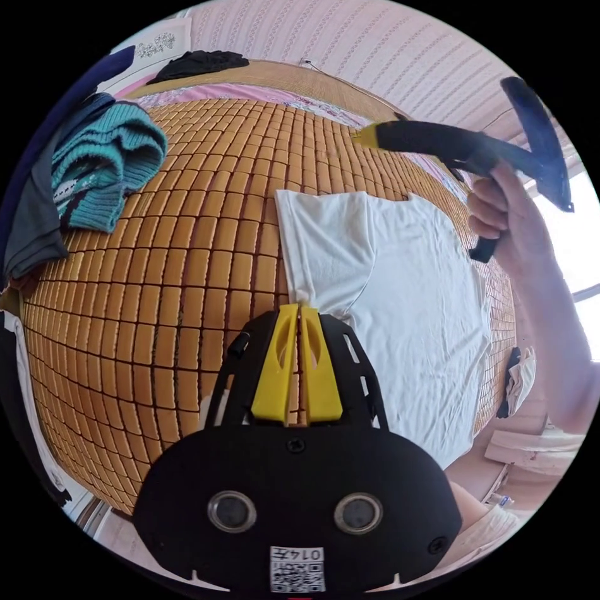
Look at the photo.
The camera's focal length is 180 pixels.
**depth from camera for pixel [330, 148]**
25.5cm

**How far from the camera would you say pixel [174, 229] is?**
14.8cm

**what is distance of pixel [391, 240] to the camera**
23.8cm

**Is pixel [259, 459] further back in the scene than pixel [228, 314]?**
No

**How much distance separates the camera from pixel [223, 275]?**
15.7cm

